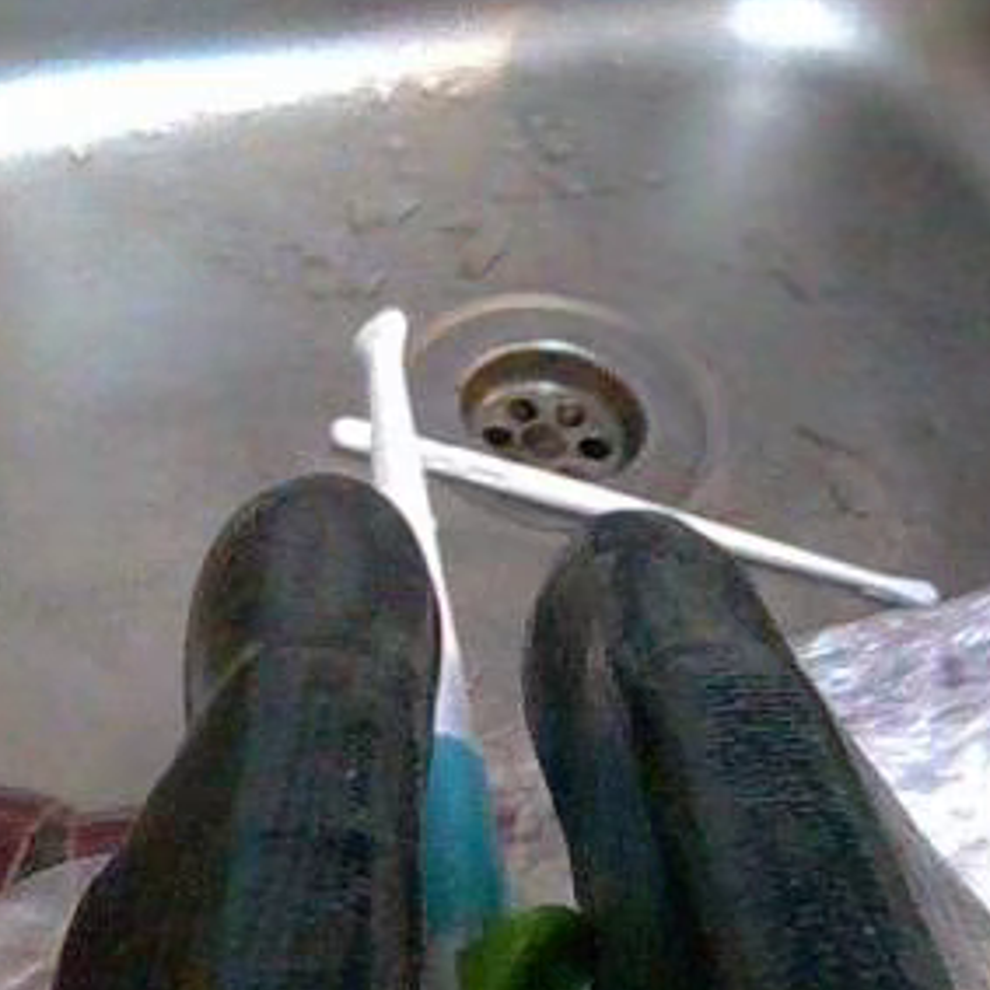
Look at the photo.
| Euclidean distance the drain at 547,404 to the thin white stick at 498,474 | 1.2 inches |
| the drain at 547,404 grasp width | 2.0 inches |
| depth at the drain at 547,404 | 15.1 inches |
